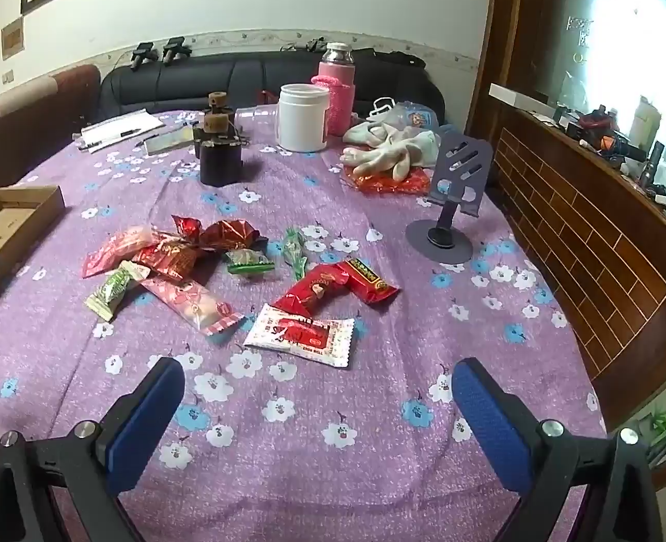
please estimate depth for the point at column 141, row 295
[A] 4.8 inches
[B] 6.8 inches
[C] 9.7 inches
[C] 9.7 inches
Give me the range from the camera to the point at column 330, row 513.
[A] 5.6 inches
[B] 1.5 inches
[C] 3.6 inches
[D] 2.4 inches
[A] 5.6 inches
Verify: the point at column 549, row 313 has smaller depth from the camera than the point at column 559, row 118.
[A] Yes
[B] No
[A] Yes
